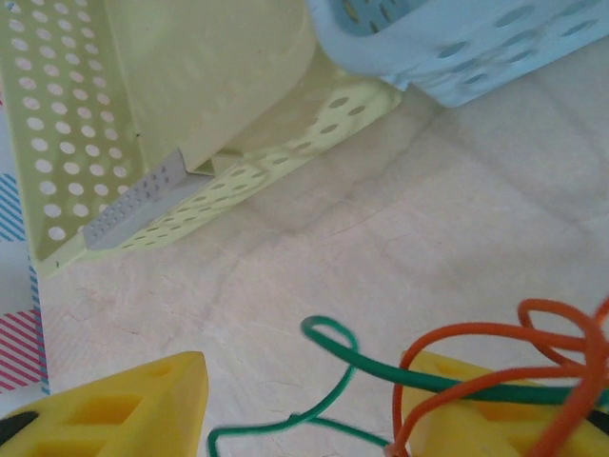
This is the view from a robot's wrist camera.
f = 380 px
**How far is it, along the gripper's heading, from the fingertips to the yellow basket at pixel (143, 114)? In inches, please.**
8.6

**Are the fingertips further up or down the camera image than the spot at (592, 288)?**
Down.

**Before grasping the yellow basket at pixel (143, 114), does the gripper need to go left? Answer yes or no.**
Yes.

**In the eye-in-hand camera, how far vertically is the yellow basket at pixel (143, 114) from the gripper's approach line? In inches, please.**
up 1.1

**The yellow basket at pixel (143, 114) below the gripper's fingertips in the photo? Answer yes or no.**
No.

